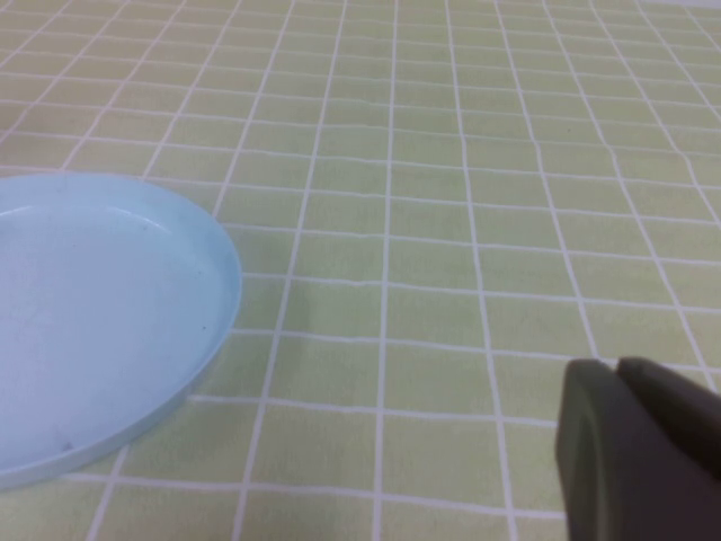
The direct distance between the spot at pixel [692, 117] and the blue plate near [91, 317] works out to 0.446 m.
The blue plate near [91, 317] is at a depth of 0.323 m.
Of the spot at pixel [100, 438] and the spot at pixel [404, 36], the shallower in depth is the spot at pixel [100, 438].
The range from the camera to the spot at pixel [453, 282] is 0.361 m.
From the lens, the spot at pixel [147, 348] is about 0.311 m away.
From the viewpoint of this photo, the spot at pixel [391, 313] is 0.339 m away.
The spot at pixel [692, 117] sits 0.518 m from the camera.
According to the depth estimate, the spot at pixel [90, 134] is 0.443 m from the camera.
